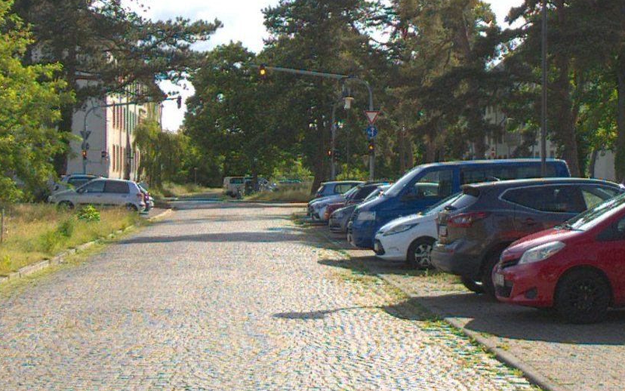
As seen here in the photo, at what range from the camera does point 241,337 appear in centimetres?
1229

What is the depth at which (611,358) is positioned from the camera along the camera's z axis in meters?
11.1

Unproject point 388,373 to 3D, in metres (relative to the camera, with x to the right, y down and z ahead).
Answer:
(0.61, 1.37, 9.88)

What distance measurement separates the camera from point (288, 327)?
12.9 meters

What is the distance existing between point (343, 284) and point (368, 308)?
363 centimetres

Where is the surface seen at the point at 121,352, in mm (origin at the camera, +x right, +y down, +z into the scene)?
(-1725, 1346, 11046)

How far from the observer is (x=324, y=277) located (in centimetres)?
2047

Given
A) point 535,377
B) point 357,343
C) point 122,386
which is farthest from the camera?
point 357,343

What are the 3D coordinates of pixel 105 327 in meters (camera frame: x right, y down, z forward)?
(-2.25, 1.36, 13.24)

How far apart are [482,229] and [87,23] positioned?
5298 cm

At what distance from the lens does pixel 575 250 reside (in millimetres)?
13708

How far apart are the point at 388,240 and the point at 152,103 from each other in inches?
1739

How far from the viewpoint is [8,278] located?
1929 cm

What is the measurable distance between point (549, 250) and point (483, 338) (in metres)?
1.82

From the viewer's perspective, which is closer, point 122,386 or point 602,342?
point 122,386

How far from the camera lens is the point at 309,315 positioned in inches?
552

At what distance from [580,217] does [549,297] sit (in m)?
1.87

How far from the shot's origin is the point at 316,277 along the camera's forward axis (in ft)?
66.8

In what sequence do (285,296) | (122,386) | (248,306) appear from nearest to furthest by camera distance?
1. (122,386)
2. (248,306)
3. (285,296)

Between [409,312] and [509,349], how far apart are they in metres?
3.96

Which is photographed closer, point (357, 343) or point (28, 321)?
point (357, 343)

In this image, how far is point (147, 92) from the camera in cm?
7165

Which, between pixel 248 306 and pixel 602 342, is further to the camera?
pixel 248 306
